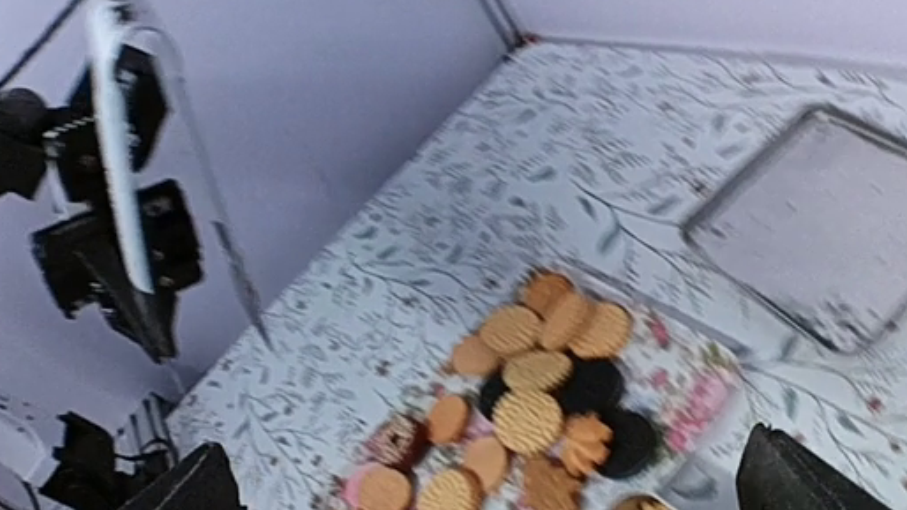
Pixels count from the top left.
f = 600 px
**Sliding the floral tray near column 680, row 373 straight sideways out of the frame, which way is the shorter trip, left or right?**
right

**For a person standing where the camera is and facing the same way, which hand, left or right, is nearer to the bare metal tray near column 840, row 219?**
right

